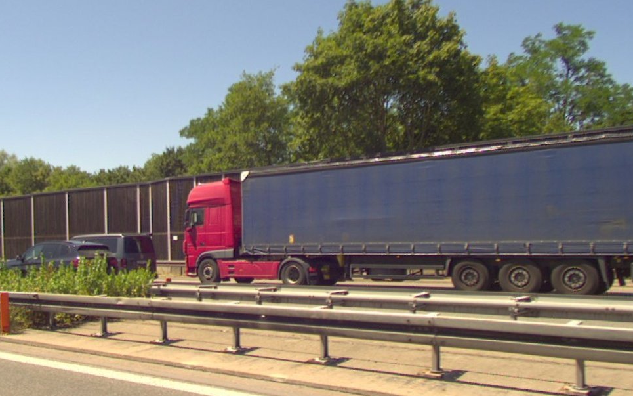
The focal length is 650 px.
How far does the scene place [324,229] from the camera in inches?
867

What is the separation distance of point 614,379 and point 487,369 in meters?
1.19

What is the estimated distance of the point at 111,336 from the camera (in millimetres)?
10019

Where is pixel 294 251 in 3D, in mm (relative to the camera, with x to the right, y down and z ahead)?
(-874, 1946, 24559)

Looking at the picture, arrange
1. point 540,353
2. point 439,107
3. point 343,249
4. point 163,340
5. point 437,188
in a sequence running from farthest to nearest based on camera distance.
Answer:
point 439,107
point 343,249
point 437,188
point 163,340
point 540,353

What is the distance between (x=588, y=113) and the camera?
5117 cm

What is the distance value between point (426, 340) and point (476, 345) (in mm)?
492

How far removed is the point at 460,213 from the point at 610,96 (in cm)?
3384

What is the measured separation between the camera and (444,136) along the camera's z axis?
3212 cm

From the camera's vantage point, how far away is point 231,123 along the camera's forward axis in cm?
3735

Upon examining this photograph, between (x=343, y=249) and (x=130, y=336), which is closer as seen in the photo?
(x=130, y=336)

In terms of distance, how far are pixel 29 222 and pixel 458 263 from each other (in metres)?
34.2

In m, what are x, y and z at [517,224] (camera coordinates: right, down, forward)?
(5.27, 0.75, 19.14)

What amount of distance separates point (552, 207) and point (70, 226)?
32.3 meters

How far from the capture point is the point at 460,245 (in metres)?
19.8

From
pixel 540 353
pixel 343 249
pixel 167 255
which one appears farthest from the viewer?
pixel 343 249

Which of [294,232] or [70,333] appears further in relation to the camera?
[294,232]

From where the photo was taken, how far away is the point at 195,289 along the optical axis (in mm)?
12192

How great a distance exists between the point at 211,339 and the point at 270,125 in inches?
1108

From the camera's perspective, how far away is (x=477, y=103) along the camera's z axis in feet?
94.6

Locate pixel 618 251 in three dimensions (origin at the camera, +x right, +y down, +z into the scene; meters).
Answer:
(7.25, 1.34, 17.86)

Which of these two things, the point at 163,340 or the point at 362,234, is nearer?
the point at 163,340

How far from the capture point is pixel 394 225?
818 inches
